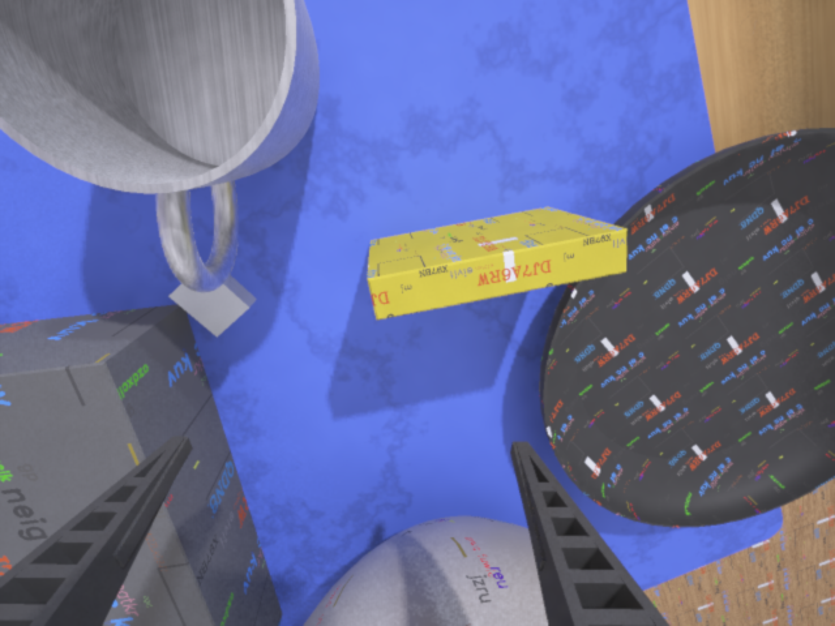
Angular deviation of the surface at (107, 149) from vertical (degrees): 1°
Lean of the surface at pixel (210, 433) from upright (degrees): 0°
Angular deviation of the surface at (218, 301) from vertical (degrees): 90°
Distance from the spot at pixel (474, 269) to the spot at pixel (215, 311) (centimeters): 13 cm
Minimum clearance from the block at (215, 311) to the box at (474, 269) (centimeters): 7 cm
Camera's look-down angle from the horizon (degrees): 69°
